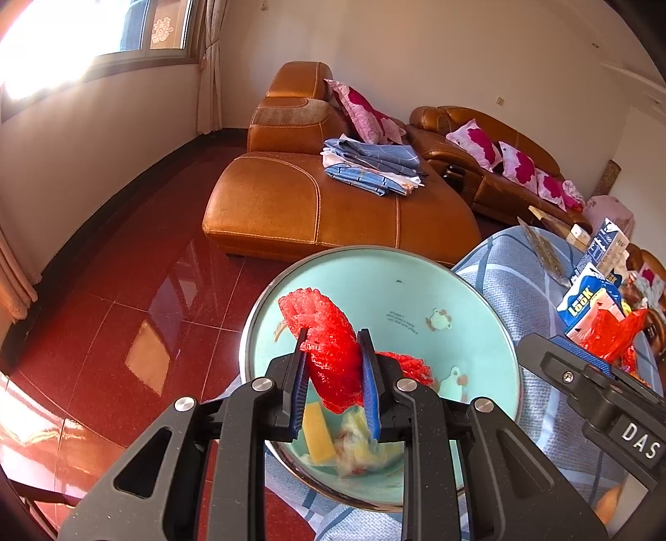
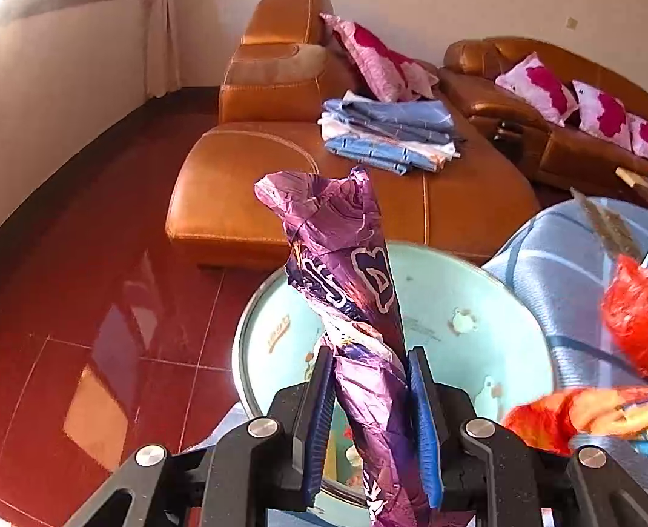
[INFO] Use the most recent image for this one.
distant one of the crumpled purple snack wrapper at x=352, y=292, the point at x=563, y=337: point at x=563, y=337
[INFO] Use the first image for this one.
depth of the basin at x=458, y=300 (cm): 23.2
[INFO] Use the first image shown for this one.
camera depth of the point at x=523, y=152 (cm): 183.7
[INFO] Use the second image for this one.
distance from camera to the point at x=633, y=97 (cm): 186.0
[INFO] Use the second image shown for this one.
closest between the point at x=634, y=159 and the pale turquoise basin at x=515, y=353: pale turquoise basin at x=515, y=353
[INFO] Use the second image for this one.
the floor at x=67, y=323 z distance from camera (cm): 90.5
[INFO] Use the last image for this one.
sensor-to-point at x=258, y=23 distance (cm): 117.9
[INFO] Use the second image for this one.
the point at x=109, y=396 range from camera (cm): 76.1
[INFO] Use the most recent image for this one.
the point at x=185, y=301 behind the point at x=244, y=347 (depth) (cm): 80.2
